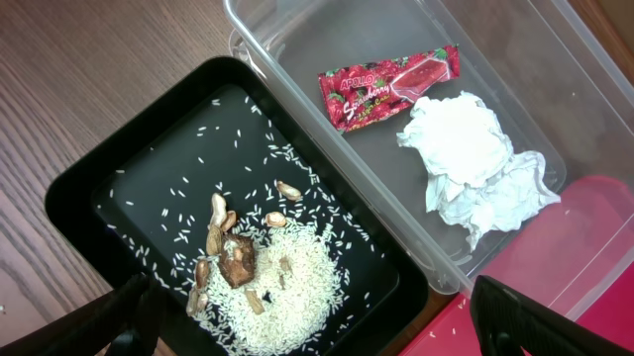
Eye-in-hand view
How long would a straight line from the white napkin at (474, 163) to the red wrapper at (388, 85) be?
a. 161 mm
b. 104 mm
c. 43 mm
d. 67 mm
b. 104 mm
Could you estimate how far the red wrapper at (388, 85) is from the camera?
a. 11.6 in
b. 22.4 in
a. 11.6 in
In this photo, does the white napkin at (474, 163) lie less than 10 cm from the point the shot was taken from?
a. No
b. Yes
a. No
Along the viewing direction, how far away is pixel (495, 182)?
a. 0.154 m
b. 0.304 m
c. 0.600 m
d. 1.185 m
b. 0.304 m
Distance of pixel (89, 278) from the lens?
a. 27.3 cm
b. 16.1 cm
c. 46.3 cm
a. 27.3 cm
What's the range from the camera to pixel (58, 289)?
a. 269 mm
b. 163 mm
a. 269 mm
